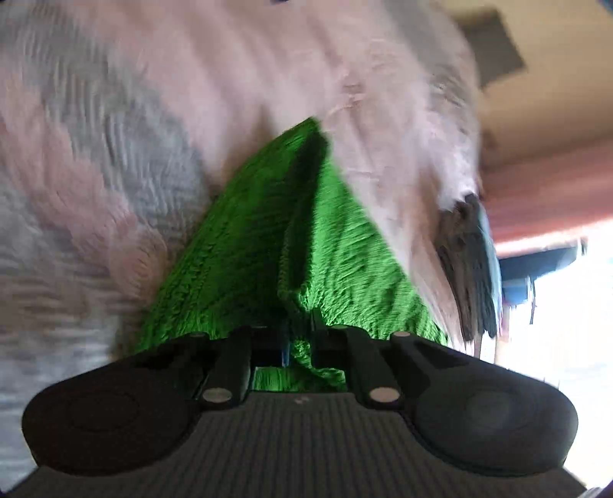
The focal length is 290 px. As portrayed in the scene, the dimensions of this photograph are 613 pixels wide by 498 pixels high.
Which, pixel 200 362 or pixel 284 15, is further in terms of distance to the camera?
pixel 284 15

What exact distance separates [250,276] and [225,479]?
12.6cm

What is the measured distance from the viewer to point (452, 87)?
95.7 cm

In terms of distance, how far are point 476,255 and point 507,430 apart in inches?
21.73

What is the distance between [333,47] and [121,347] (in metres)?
0.417

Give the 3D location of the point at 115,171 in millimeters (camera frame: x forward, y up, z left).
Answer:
(112, 35, 91)

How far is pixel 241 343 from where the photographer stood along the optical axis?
8.7cm

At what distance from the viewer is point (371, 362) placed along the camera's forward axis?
7.5 cm

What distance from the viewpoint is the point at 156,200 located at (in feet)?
0.429

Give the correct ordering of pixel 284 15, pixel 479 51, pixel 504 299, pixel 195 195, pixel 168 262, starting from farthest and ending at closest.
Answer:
pixel 504 299 → pixel 479 51 → pixel 284 15 → pixel 195 195 → pixel 168 262

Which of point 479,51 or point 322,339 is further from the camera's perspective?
point 479,51

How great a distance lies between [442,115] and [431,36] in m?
0.453

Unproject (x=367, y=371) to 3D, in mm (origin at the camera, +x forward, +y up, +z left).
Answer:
(70, -34, -17)

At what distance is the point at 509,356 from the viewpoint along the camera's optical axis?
154.4cm

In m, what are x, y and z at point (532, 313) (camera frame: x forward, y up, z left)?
(1.398, -0.462, -1.515)

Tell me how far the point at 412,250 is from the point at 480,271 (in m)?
0.214

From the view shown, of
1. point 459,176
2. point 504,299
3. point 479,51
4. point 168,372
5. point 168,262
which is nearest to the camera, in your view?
point 168,372

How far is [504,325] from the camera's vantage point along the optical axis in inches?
62.90

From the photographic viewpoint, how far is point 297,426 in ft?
0.165

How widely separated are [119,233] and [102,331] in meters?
0.045

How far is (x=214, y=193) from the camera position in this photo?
0.165m

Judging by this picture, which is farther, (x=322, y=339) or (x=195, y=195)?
(x=195, y=195)

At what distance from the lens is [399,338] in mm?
91
